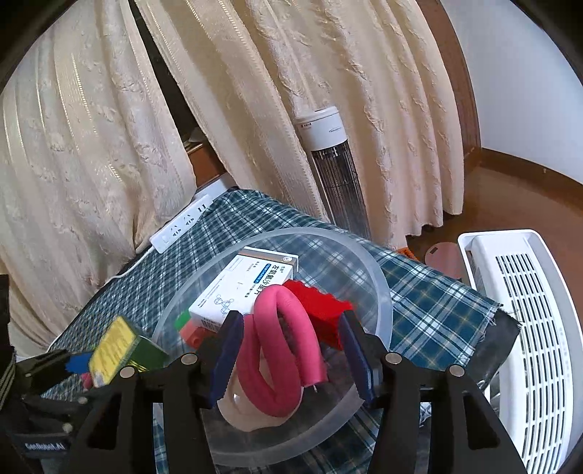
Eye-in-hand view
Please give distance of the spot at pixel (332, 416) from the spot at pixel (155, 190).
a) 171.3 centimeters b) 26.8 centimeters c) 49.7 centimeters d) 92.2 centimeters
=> c)
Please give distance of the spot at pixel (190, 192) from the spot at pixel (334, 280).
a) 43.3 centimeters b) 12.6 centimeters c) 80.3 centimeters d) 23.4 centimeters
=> a)
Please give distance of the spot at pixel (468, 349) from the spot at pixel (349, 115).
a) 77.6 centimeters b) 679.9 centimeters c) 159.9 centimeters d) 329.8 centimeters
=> a)
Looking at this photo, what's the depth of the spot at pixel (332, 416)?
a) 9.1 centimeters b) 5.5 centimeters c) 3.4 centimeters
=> a)
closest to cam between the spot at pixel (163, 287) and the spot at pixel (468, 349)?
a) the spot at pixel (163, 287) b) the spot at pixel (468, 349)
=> b)
